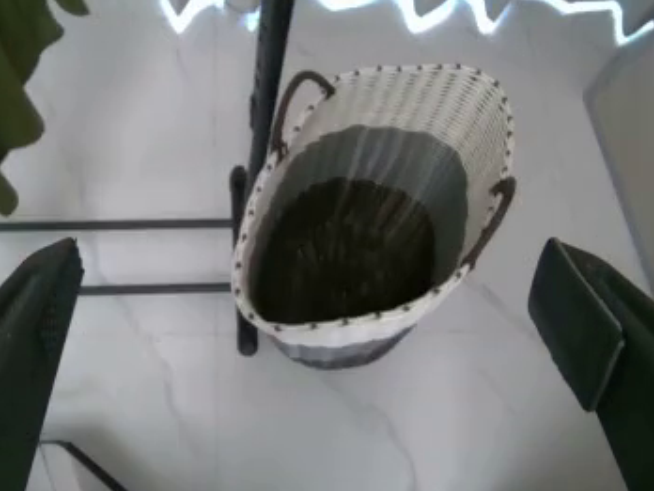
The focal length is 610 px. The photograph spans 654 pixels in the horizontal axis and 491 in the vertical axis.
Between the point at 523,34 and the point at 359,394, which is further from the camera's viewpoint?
the point at 523,34

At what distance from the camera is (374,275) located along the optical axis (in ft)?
4.17

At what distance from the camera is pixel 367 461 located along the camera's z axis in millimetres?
1136

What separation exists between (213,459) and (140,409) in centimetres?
16.7

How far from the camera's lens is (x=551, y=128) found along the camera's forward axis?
1.54m

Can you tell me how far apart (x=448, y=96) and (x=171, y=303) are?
0.64 m

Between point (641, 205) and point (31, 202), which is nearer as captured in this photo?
point (31, 202)

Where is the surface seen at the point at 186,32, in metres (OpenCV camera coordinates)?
(-0.340, -0.511, 1.455)

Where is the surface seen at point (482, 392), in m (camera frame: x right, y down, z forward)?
(0.305, 0.293, 1.235)

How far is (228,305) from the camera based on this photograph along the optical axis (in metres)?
1.21

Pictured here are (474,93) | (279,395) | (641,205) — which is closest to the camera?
(474,93)

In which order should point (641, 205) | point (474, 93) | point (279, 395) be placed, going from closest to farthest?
point (474, 93)
point (279, 395)
point (641, 205)

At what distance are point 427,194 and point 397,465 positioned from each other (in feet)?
1.69

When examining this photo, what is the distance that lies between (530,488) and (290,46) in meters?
1.10

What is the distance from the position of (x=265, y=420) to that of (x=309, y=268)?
32.0cm

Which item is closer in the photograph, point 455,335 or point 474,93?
point 474,93

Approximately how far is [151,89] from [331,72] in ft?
1.41

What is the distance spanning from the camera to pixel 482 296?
132.2 centimetres

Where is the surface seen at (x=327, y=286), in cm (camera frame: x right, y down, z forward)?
(-0.2, 8.5, 125.4)

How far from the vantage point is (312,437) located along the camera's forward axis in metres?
1.14

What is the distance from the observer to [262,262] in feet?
3.48

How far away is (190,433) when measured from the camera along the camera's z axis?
1.10 metres

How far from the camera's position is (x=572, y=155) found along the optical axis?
60.04 inches
